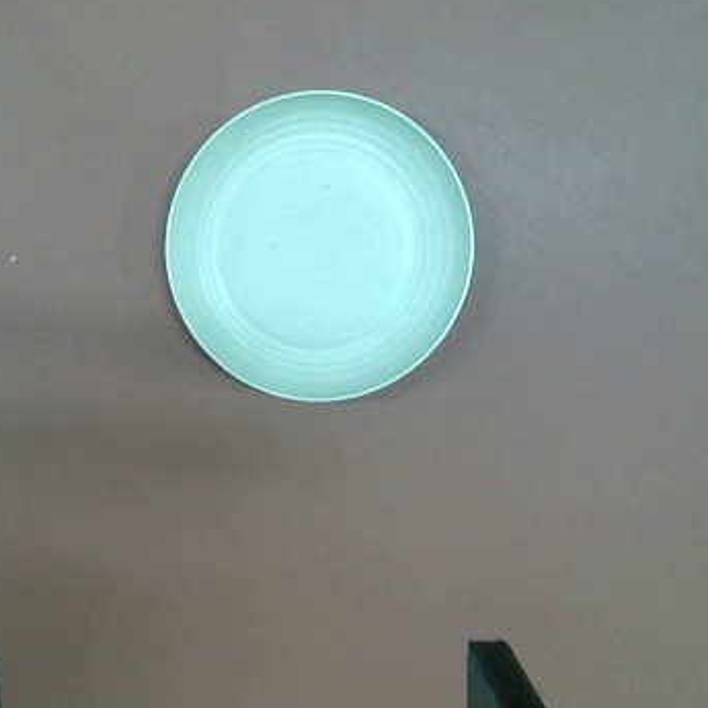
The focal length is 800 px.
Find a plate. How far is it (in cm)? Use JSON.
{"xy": [319, 222], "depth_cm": 59.6}
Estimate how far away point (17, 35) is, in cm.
59.2
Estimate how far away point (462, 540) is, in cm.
63.1
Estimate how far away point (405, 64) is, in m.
0.58
